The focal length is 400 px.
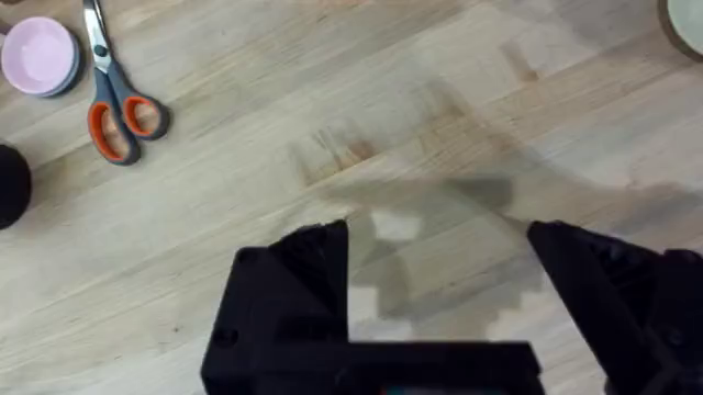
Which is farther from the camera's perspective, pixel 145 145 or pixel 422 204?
pixel 145 145

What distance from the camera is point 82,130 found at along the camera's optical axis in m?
0.416

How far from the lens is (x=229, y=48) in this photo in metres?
0.403

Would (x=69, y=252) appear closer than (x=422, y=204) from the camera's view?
No

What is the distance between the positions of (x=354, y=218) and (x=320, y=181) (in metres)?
0.049

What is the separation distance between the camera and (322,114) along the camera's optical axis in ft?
1.275

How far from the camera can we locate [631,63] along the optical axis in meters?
0.360

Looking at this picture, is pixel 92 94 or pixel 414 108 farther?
pixel 92 94

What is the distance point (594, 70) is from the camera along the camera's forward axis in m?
0.363

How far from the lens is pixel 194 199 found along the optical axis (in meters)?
0.399

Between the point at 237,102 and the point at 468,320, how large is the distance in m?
0.305

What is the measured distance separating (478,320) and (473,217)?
0.094 metres

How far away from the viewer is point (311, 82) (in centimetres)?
39.2

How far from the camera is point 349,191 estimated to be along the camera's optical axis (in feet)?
1.254

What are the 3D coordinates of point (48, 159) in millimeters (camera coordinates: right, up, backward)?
(-314, 44, -419)

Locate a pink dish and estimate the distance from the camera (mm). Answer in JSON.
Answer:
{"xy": [40, 55], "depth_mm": 413}

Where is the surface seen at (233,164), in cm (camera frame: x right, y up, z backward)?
(-11.4, 3.7, -39.6)

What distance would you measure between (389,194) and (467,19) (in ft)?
0.595
